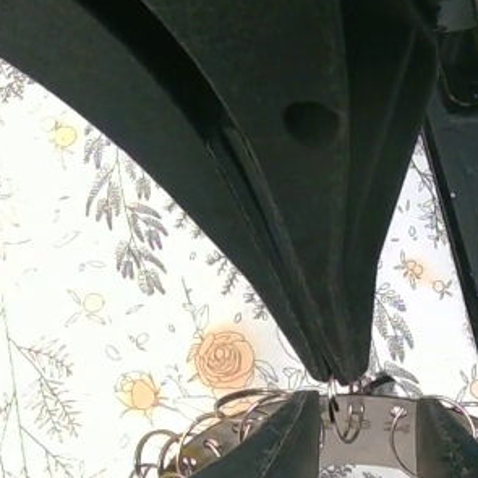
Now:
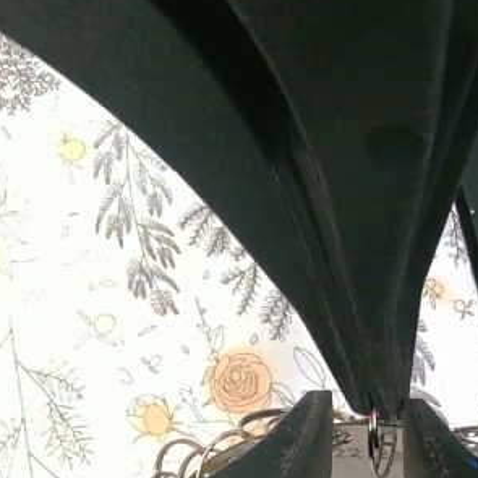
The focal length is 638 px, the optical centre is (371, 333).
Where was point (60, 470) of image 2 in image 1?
[50, 443]
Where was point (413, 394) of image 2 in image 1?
[391, 371]
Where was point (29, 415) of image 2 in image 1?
[21, 390]
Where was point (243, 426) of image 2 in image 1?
[222, 407]
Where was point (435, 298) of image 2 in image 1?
[414, 279]
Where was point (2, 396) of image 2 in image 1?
out of view
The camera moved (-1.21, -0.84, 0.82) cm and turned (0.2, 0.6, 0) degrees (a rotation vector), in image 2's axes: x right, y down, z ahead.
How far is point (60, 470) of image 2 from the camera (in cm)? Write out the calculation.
Same point in image 1: (50, 443)
Lens distortion: small
Corrected for the turn = (50, 443) rotated by (-0.2, -0.6, 0) degrees = (41, 446)
Shift in y = 446 - 470 = -24 px
Pixels from centre = 446 - 333 = 113 px
Depth = (focal length · move down - pixels from centre · move ahead) / shift = (638 · (-0.84) - 113 · 0.82) / (-24) = (-535.92 - 92.66) / (-24) = -628.58 / (-24) = 26.2 cm
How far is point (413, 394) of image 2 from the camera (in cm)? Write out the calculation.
Same point in image 1: (391, 371)
Lens distortion: small
Corrected for the turn = (391, 371) rotated by (-0.2, -0.6, 0) degrees = (384, 373)
Shift in x = 384 - 413 = -29 px
Pixels from centre = 384 - 371 = 13 px
Depth = (focal length · move right - pixels from centre · move ahead) / shift = (638 · (-1.21) - 13 · 0.82) / (-29) = (-771.98 - 10.66) / (-29) = -782.64 / (-29) = 27.0 cm
